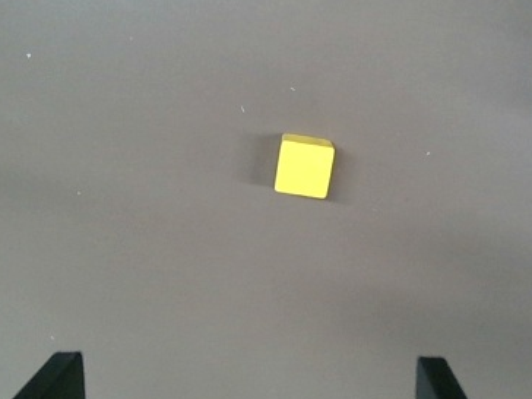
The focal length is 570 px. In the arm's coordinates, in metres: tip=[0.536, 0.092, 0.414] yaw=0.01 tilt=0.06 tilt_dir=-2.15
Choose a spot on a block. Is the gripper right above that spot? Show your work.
Block: at (304, 167)
Spot straight below the gripper: (290, 164)
Error right in the image ≈ 0.013 m
Error up in the image ≈ -0.003 m
Image right, in the arm's axes = (cos(yaw), sin(yaw)) = (cos(0.01), sin(0.01)) = (1.000, 0.010)
Image up, in the arm's axes = (-sin(yaw), cos(yaw)) = (-0.010, 1.000)
Move = error right · image right + error up · image up = 0.013 · (1.000, 0.010) + (-0.003) · (-0.010, 1.000) = (0.013, -0.003) m
Target = tip + move = (0.536, 0.092) + (0.013, -0.003) = (0.549, 0.089) m
Distance to move = √(0.013² + (-0.003)²) = 0.013 m
Lined up (within 0.02 m)? 0.013 < 0.02, so yes
